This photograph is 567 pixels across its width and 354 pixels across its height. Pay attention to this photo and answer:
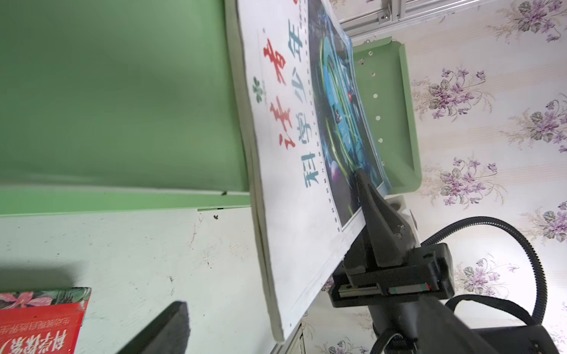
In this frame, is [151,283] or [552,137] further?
[552,137]

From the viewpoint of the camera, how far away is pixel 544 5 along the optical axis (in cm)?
50.7

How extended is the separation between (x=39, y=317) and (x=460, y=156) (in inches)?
30.21

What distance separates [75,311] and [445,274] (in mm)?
338

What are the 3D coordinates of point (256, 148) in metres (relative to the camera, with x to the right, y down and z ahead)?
(-0.010, -0.010, 0.099)

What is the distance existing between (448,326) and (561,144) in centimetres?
74.5

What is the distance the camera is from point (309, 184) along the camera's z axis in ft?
0.465

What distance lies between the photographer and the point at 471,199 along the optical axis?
23.82 inches

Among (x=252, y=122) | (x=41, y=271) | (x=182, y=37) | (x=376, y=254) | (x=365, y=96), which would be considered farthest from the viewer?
(x=365, y=96)

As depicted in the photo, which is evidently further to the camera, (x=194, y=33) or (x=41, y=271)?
(x=41, y=271)

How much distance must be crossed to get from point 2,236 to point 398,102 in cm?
43.5

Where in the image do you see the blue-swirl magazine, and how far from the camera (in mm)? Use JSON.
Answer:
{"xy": [292, 162], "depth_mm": 126}

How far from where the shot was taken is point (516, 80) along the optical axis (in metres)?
0.543

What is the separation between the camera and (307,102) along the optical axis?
155mm

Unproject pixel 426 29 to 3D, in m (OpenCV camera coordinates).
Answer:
(0.365, -0.351, 0.604)

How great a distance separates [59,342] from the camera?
0.256m

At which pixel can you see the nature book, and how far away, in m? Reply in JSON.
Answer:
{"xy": [13, 332], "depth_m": 0.230}

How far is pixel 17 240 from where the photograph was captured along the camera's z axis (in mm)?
259

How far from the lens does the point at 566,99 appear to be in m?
0.511
